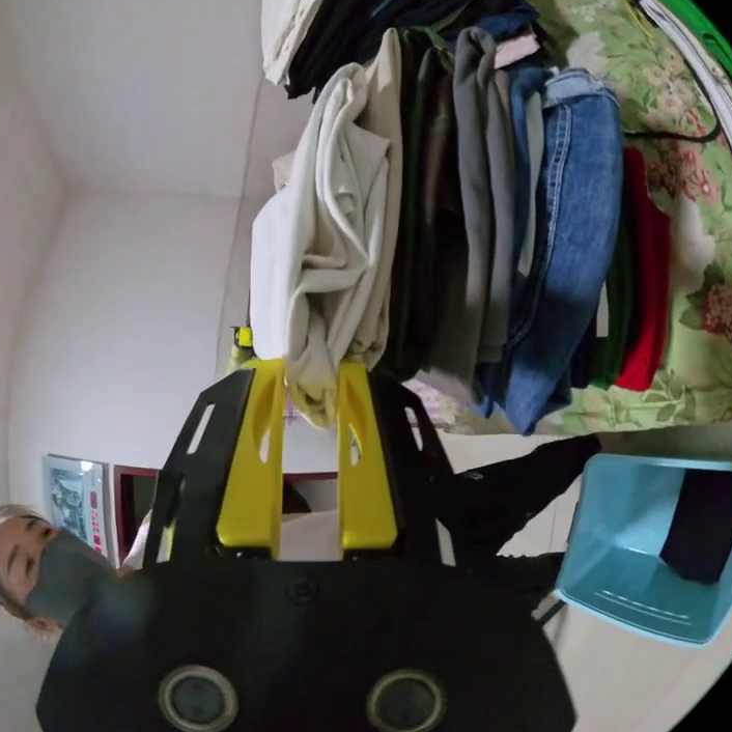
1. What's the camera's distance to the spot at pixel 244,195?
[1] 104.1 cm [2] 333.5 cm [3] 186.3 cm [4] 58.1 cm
3
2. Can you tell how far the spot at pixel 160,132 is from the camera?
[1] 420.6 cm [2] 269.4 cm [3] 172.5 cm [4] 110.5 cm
4
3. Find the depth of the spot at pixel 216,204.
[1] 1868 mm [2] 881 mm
1
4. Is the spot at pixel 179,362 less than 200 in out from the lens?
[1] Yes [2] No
1
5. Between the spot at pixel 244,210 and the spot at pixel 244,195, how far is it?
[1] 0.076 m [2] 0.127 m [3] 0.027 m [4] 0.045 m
2
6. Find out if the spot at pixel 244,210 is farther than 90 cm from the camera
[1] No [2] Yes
2
